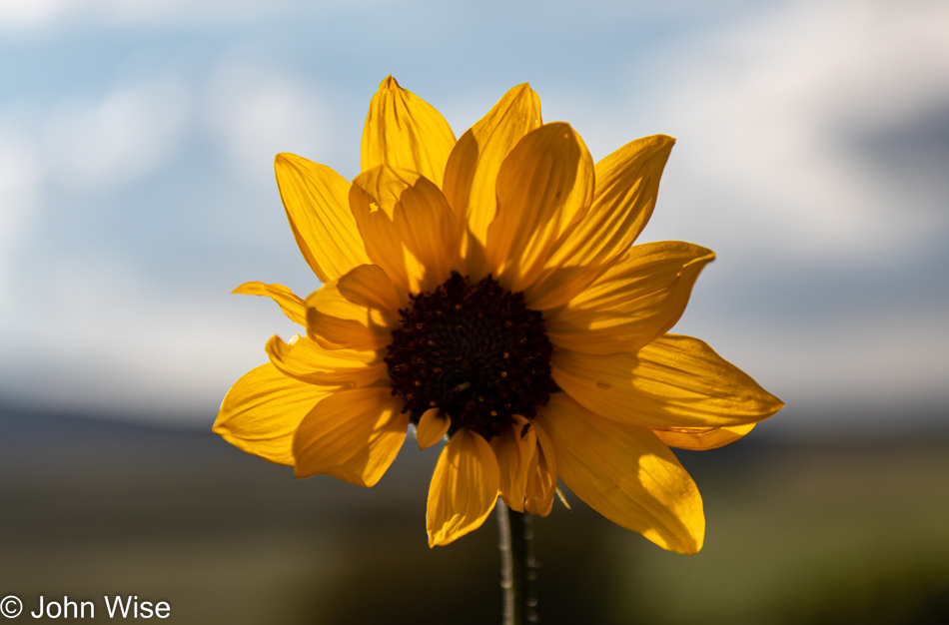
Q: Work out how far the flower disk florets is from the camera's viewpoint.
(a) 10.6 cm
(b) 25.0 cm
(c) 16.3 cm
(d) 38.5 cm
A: c
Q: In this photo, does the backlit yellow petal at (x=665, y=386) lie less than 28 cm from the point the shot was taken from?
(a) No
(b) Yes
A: b
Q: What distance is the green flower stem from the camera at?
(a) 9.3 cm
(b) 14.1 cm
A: b
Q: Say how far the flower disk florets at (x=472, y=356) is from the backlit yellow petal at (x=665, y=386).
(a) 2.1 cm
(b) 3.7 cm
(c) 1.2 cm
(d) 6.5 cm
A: b
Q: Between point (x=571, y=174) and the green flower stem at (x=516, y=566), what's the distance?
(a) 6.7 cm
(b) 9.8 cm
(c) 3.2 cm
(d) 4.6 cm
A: a
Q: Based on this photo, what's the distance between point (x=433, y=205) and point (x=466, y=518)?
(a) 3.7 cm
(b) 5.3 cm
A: b
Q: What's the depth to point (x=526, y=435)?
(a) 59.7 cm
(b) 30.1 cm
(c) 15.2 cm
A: c
